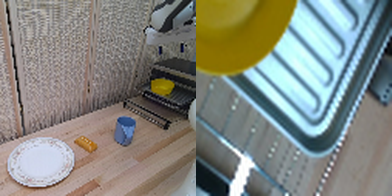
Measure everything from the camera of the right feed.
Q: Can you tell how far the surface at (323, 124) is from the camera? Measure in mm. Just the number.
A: 314
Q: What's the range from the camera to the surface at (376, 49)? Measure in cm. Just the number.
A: 30.9
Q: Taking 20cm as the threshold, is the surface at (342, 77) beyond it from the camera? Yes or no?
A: yes
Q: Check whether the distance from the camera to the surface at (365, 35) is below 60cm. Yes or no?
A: yes
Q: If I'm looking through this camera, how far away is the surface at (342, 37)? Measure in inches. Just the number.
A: 12.1
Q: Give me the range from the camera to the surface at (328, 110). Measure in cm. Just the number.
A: 31.4
